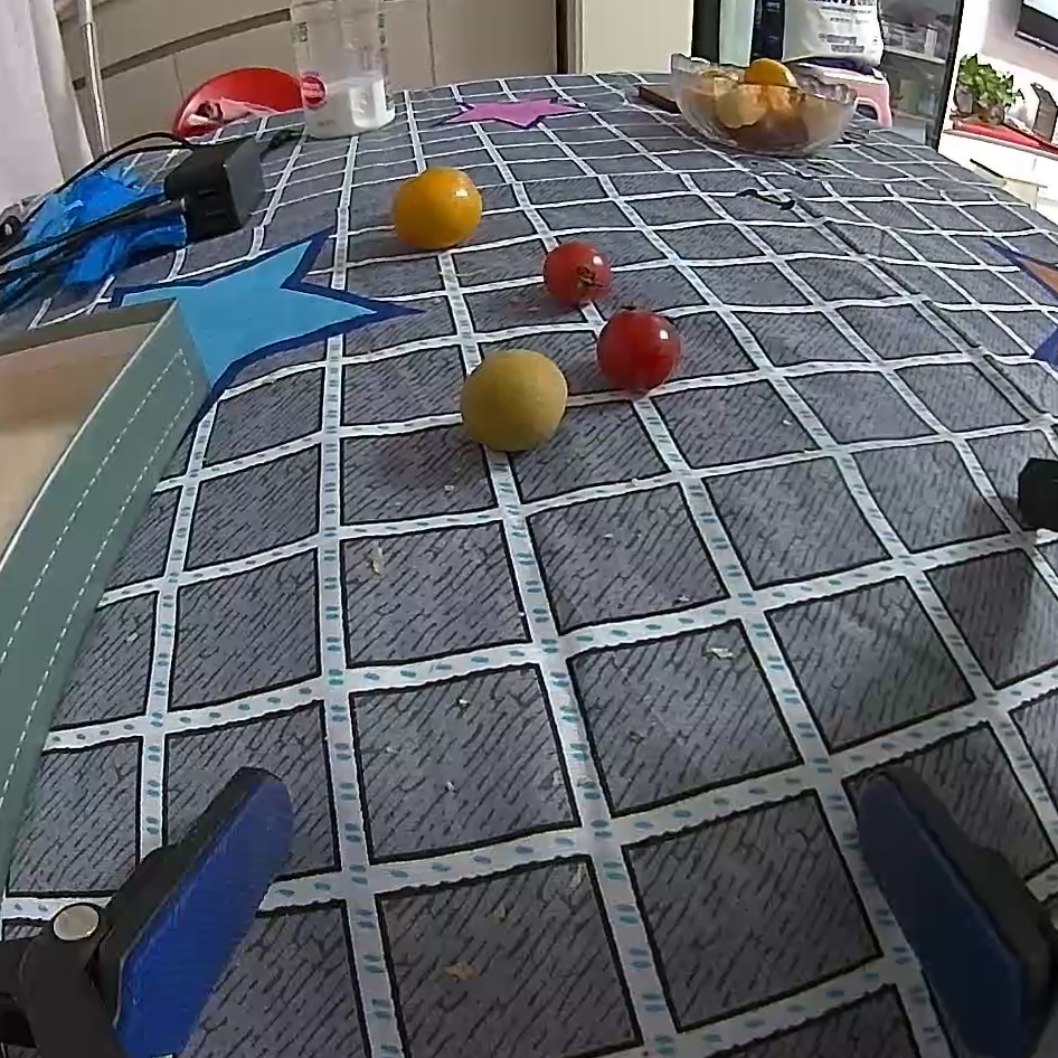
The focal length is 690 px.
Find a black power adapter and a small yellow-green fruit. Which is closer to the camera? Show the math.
Black power adapter: pixel (219, 187), depth ≈ 26.9 cm
Small yellow-green fruit: pixel (511, 404), depth ≈ 15.8 cm
Compare the depths: 15.8 < 26.9
Closer to the camera: small yellow-green fruit
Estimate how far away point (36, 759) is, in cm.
11.3
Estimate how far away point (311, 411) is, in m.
0.18
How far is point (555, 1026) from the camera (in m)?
0.09
